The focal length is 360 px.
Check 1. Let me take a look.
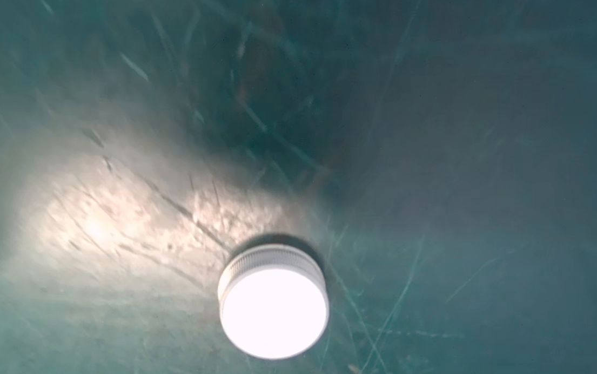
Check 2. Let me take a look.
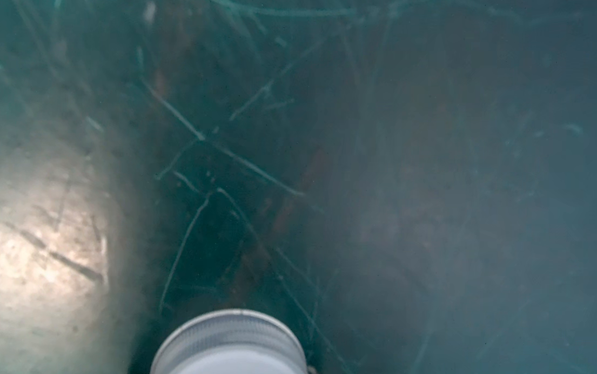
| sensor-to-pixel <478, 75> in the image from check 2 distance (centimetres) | 9 |
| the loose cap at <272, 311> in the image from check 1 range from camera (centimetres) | 13 |
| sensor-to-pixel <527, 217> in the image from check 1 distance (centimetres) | 15 |
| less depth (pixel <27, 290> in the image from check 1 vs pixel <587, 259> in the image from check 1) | pixel <27, 290> in the image from check 1 |
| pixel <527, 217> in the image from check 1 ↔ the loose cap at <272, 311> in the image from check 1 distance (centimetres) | 9 |
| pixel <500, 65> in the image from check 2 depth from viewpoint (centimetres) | 9 |
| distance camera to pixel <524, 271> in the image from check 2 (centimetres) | 11 |
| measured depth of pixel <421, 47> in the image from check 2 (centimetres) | 8 |
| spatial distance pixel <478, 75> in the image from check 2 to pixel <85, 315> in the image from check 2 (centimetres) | 10 |
